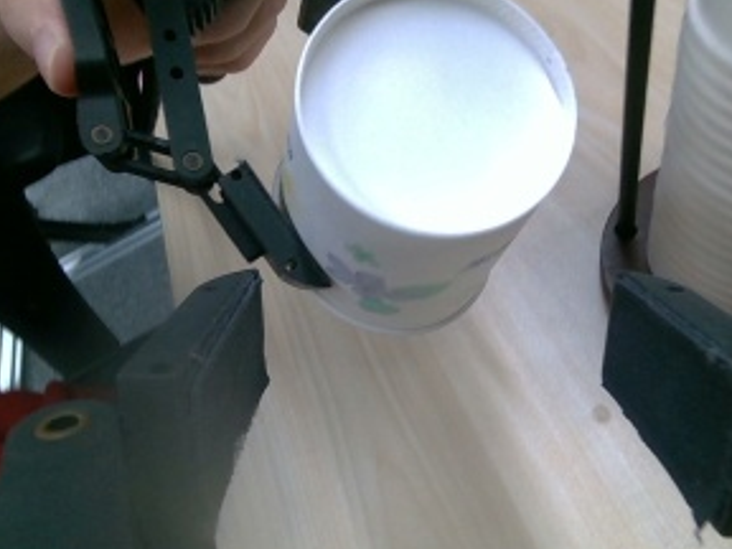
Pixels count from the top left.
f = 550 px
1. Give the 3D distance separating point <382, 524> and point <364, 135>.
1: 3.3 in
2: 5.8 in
2
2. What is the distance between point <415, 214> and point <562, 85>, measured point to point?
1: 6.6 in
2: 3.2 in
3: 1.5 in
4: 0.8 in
3
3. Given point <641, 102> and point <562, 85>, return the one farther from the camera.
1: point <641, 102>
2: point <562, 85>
1
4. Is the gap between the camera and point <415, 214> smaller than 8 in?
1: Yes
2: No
1
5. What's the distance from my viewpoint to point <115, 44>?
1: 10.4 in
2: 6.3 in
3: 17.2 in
2
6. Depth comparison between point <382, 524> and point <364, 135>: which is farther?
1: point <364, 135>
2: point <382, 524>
2
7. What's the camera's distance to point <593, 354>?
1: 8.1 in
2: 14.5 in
1
